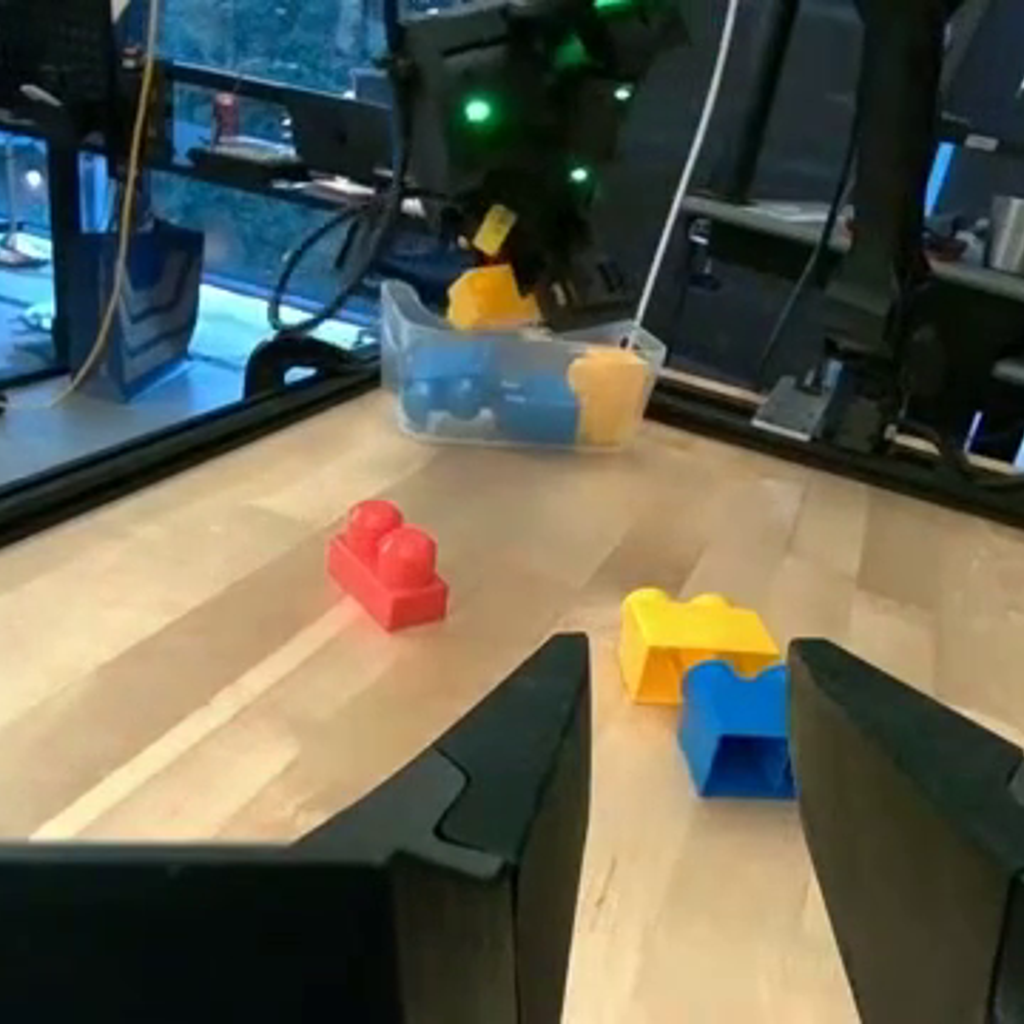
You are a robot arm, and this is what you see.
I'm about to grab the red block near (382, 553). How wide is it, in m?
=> 0.062
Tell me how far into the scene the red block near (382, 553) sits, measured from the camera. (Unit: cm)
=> 42.7
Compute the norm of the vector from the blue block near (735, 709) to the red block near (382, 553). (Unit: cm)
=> 17.5
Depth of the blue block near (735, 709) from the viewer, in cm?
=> 36.7
